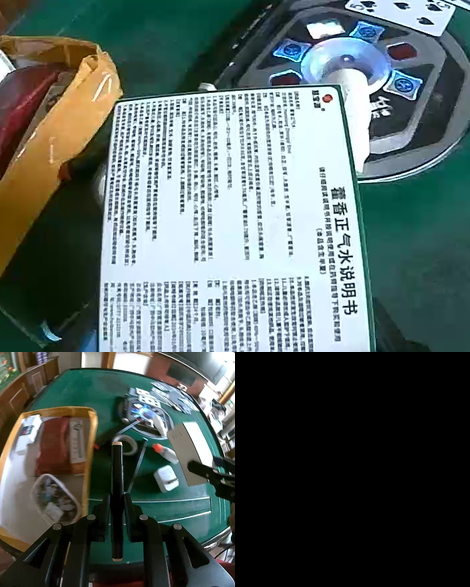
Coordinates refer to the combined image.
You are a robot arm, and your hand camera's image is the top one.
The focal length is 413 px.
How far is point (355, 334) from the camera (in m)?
0.092
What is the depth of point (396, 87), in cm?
26.8
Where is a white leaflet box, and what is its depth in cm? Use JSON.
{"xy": [235, 276], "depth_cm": 10.1}
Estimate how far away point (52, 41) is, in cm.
31.7
